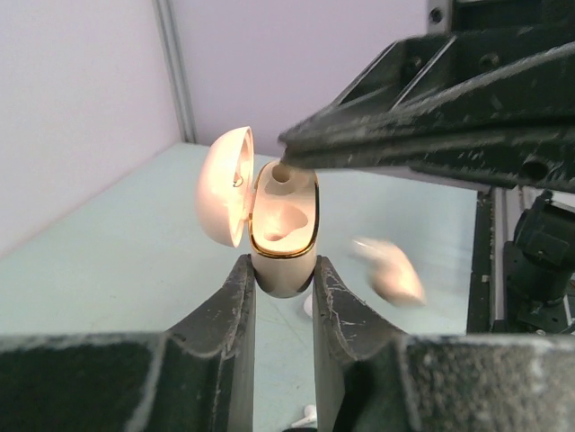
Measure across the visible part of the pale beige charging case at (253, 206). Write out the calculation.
Real size ≈ 4.3 cm
Endpoints: (201, 170), (315, 249)
Apparent size = √((315 − 201)² + (249 − 170)²) = 139 px
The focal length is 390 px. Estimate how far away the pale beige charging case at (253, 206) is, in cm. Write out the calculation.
Distance from the camera = focal length × real size / apparent size = 390 × 4.3 / 139 = 12.1 cm
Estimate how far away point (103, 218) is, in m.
0.712
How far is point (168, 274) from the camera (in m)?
0.580
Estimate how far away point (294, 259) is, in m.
0.118
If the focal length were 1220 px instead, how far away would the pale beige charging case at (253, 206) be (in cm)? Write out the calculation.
Distance from the camera = focal length × real size / apparent size = 1220 × 4.3 / 139 = 37.7 cm
